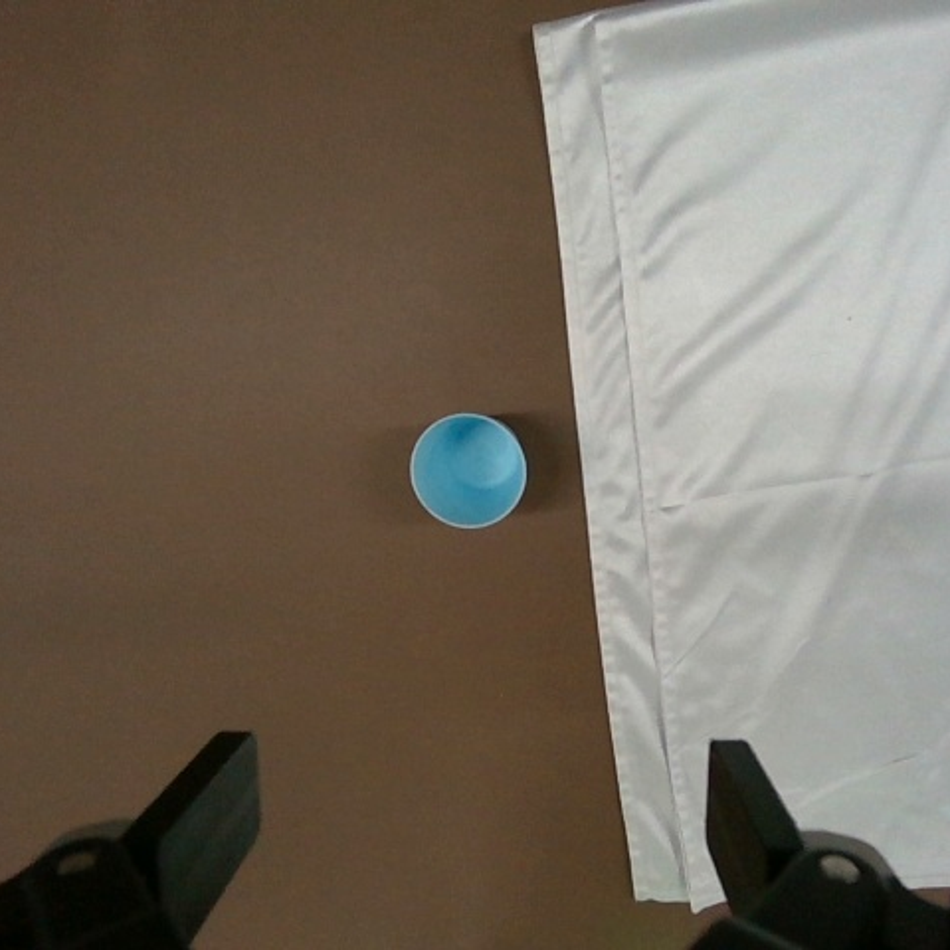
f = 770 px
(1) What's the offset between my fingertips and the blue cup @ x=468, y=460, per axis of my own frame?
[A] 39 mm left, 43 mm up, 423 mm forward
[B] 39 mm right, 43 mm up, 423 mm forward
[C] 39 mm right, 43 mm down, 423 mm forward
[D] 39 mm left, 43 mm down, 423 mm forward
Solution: [A]
